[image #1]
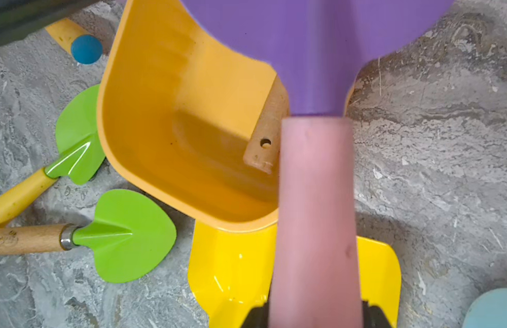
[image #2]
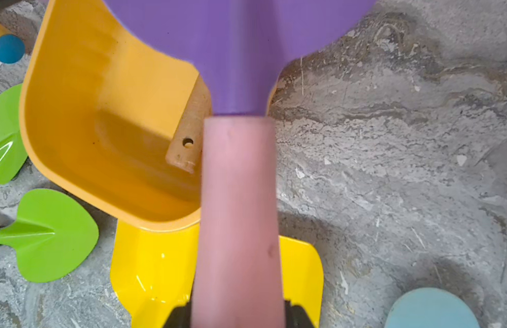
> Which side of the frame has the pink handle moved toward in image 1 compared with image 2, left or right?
Right
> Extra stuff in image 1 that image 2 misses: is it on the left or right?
Left
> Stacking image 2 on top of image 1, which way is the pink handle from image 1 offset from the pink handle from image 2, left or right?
Right
